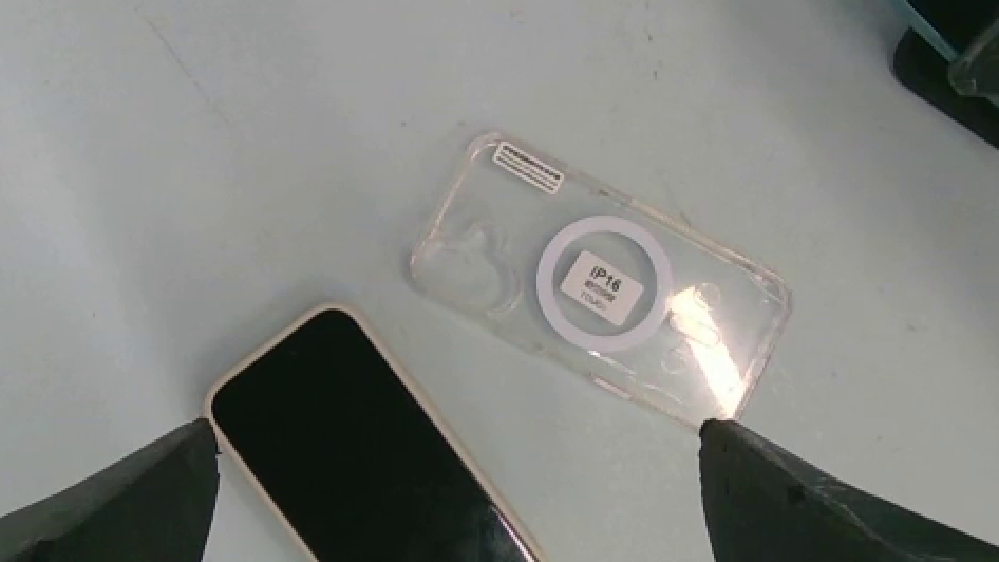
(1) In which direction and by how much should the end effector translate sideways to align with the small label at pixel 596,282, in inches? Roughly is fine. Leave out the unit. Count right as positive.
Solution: +2
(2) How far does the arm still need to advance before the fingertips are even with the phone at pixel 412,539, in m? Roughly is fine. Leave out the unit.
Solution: 0.07
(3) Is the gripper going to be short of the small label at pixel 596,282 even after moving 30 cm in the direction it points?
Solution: no
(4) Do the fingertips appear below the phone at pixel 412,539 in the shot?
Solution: no
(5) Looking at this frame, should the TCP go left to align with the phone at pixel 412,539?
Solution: yes
